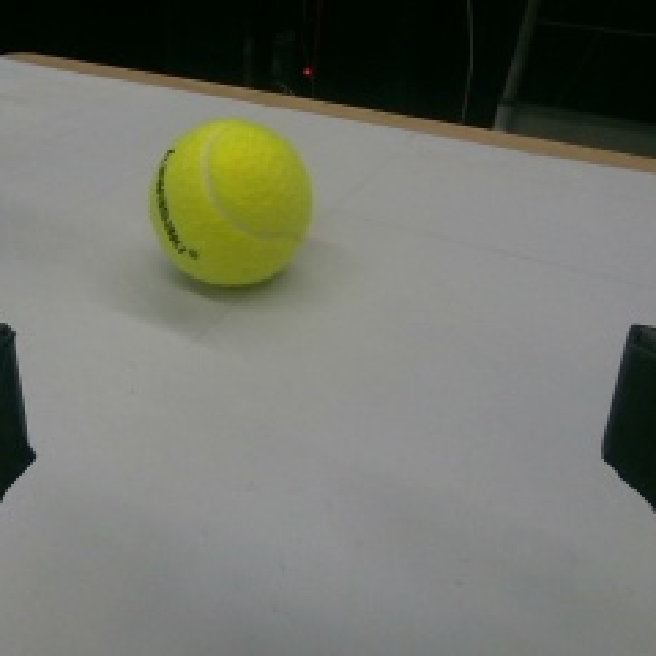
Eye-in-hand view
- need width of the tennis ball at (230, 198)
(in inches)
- 2.4 inches
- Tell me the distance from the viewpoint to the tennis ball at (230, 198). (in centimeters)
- 21.3 centimeters
